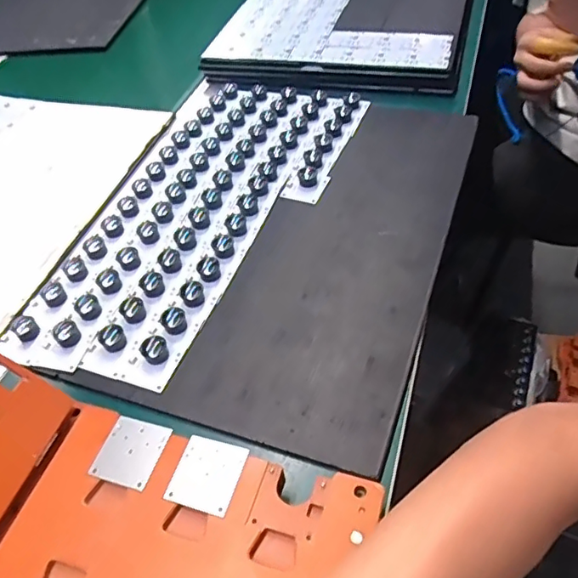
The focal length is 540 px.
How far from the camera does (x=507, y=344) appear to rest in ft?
3.350

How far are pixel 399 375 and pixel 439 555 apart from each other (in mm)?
183

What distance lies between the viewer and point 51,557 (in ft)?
1.119

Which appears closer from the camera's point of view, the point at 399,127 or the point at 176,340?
the point at 176,340

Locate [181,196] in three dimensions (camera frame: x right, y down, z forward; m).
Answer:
(-0.121, -0.104, 0.608)

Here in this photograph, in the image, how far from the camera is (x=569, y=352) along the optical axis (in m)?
0.978

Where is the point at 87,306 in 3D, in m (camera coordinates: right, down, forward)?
(-0.187, 0.016, 0.499)

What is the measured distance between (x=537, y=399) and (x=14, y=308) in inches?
34.72

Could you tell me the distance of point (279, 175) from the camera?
2.032 ft

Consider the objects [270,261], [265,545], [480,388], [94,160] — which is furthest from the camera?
[480,388]

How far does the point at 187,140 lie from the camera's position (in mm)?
684

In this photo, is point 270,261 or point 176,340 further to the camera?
point 270,261

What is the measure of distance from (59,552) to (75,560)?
1.2 centimetres

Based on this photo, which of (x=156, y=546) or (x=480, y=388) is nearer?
(x=156, y=546)

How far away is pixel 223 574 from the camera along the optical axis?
325mm

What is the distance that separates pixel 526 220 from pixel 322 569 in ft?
2.644

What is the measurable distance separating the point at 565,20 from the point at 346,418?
695 millimetres

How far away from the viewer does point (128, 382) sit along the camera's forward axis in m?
0.455

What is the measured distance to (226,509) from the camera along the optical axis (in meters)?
0.350

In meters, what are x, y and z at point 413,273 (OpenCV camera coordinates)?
(0.116, -0.015, 0.501)

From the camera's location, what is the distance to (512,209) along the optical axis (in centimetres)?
94.8

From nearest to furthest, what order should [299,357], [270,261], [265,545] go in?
1. [265,545]
2. [299,357]
3. [270,261]

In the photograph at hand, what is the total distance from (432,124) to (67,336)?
48.5 cm
